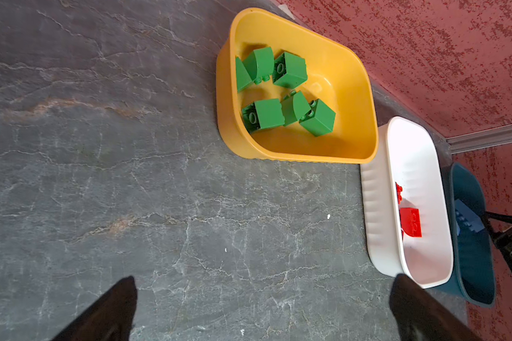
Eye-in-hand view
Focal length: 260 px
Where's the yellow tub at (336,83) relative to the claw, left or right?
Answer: The side of the gripper that the yellow tub at (336,83) is on is the right.
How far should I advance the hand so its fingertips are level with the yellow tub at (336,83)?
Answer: Only counting the approach direction, the yellow tub at (336,83) is forward of the fingertip plane by 14.4 inches.
